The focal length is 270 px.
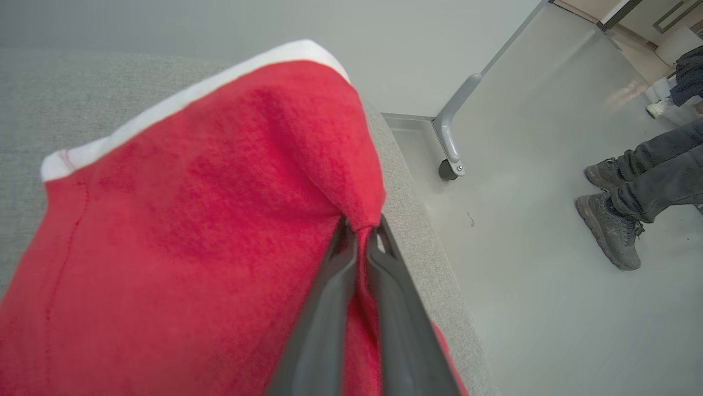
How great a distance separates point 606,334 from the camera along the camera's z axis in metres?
0.769

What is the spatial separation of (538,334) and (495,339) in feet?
0.527

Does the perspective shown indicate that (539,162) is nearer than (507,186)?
No

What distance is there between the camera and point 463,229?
29.85 inches

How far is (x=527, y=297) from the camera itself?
29.55 inches

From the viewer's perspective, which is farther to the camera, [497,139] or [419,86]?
[497,139]

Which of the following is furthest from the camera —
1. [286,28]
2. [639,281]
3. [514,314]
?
[639,281]

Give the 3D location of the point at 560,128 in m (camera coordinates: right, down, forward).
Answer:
(0.964, -0.317, 1.238)

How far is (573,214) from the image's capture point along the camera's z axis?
43.32 inches

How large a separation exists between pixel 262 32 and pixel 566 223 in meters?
1.206

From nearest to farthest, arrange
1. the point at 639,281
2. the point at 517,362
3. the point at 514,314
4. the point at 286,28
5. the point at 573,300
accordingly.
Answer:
the point at 286,28, the point at 517,362, the point at 514,314, the point at 573,300, the point at 639,281

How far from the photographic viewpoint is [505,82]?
47.41 inches

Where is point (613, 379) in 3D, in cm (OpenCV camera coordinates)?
(70.1, 48.9, 68.8)

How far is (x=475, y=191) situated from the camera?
2.781 feet

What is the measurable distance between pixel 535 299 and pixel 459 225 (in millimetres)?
302

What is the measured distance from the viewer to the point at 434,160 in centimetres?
78.6

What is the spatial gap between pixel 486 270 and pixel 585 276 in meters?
0.452

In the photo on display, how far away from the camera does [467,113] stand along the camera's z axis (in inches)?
39.89

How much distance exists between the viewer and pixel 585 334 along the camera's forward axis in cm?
74.9

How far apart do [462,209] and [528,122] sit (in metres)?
0.684

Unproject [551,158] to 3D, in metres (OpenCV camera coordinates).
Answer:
(0.826, -0.163, 1.115)

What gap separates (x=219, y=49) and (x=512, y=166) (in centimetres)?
99.3

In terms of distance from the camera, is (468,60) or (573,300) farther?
(573,300)
